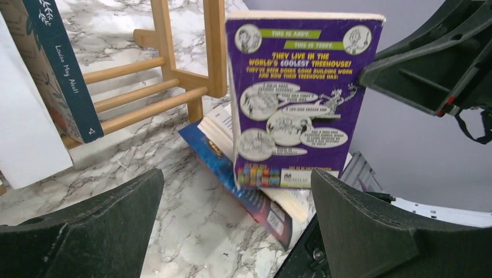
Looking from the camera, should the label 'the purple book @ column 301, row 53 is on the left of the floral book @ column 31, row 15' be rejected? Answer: yes
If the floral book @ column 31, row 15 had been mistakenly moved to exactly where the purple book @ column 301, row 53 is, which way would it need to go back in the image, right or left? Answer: left
